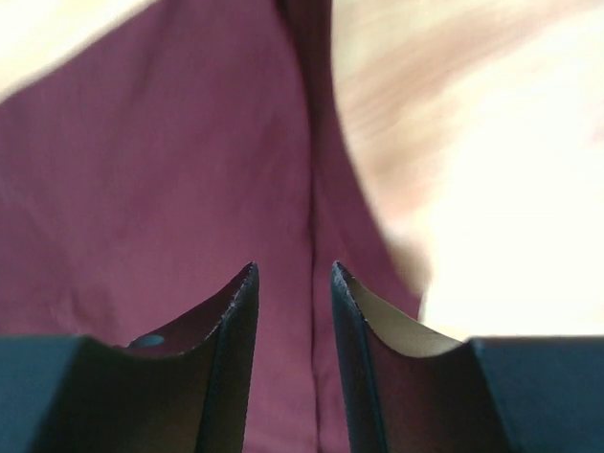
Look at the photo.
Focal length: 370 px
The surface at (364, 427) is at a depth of 82 millimetres.
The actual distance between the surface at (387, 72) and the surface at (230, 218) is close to 113 millimetres.
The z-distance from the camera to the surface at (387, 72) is 163 millimetres.
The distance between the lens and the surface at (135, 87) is 205 millimetres.
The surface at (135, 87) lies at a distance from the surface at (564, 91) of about 207 millimetres.
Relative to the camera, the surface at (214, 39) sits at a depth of 182 millimetres.
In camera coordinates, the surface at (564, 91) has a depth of 146 millimetres.
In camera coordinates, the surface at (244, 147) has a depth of 196 millimetres.
